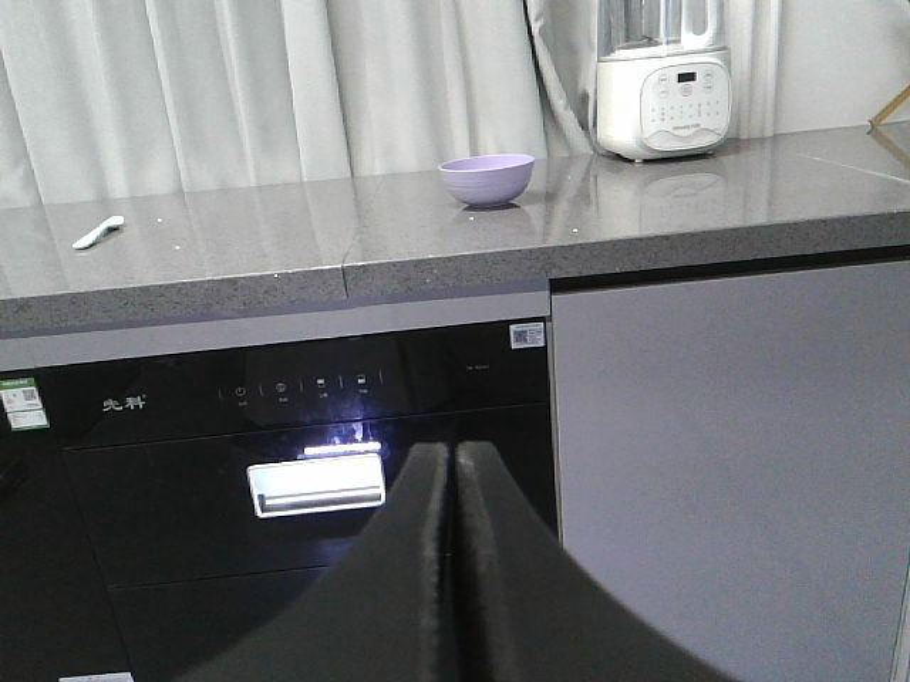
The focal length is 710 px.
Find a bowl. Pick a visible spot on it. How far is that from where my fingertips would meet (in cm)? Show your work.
Where the fingertips would meet: at (455, 496), depth ≈ 12.0 cm
Bowl: at (488, 181), depth ≈ 94.2 cm
Forward = object depth - fingertip depth = 94.2 - 12.0 = 82.2 cm
Right of the fingertips ≈ 4.4 cm
Down from the fingertips ≈ -21.2 cm
Distance = √(forward² + right² + down²) = √(82.2² + 4.4² + (-21.2)²) = 85.0 cm
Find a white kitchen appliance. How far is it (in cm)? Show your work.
Location: (664, 88)
Edge pixels: (597, 80), (730, 80)
Size in pixels = 730 - 597 = 133 px
Real size ≈ 21.7 cm
Distance = focal length · real size / size in pixels = 710 · 21.7 / 133 = 115.8 cm
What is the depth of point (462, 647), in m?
0.103
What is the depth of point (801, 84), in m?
1.351
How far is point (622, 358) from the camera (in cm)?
84.0
